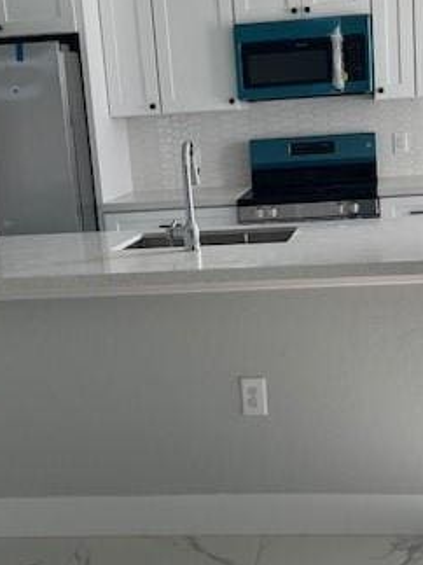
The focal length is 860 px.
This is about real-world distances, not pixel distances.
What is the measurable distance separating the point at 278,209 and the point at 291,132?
2.27 ft

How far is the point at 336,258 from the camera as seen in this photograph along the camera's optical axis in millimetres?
2346

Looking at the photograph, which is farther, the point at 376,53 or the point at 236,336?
the point at 376,53

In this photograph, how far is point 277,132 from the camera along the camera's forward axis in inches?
190

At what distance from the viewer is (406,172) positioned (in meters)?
4.74

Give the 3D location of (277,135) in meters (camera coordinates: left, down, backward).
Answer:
(-0.37, -0.83, -4.82)

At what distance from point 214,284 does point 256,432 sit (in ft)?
1.80

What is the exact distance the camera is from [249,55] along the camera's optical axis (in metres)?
4.37

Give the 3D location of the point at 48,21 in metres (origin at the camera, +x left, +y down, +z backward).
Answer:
(0.81, -1.29, -4.33)

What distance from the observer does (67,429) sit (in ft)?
9.05

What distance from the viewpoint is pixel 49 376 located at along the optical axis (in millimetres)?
2731

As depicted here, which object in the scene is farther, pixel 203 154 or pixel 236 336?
pixel 203 154

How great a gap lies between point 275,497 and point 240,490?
11cm

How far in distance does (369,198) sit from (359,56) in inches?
28.7

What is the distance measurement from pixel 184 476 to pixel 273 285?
72 cm

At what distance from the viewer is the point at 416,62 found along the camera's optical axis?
4.31 metres

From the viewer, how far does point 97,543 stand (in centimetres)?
274

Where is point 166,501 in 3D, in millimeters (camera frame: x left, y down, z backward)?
(138, 687, -2721)

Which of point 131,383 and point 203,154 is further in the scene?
point 203,154

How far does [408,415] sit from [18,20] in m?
2.94

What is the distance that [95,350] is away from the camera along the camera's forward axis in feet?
8.80
